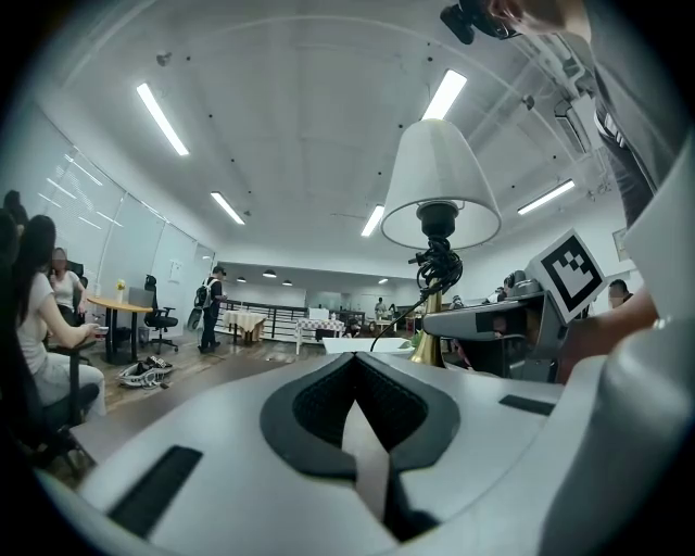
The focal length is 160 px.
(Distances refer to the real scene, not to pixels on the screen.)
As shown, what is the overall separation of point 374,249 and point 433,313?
5539 mm

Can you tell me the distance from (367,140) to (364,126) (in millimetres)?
275

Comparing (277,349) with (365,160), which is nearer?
(365,160)

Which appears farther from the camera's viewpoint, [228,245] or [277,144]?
[228,245]

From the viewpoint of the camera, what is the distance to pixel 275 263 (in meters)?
4.771

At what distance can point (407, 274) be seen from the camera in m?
5.801

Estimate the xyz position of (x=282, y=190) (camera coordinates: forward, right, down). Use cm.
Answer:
(366.2, -164.3, -211.4)

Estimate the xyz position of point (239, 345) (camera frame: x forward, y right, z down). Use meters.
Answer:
(3.203, -2.523, 1.635)

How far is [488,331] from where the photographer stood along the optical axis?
0.134 metres

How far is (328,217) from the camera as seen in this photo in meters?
4.805

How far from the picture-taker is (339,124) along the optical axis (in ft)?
6.753

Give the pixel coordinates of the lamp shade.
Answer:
[440,179]

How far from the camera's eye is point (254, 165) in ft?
9.289

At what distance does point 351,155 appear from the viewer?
2685 millimetres

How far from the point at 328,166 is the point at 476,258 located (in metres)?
5.997

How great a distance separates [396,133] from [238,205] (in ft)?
14.895

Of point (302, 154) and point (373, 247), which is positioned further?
point (373, 247)

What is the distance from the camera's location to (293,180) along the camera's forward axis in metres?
3.362
